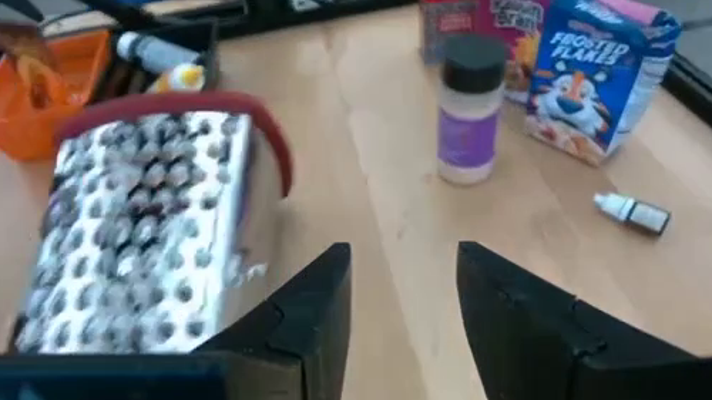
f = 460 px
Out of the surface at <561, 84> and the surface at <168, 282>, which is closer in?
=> surface at <168, 282>
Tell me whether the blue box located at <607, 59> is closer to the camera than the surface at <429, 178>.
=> yes
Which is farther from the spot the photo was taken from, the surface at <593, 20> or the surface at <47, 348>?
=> surface at <593, 20>
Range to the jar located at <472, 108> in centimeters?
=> 32.1
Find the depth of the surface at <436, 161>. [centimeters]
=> 40.7
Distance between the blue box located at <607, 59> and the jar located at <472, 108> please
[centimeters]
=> 10.5
